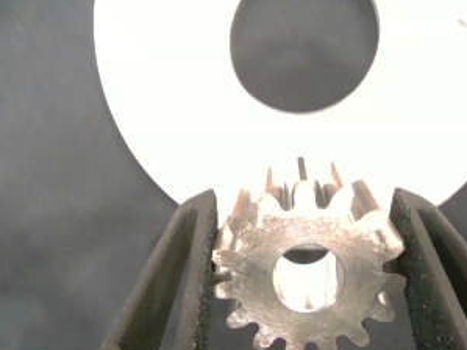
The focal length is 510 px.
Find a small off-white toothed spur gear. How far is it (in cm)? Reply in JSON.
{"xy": [308, 241], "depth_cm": 10.2}
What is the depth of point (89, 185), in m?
0.19
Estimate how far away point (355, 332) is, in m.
0.11
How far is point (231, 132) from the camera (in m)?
0.17
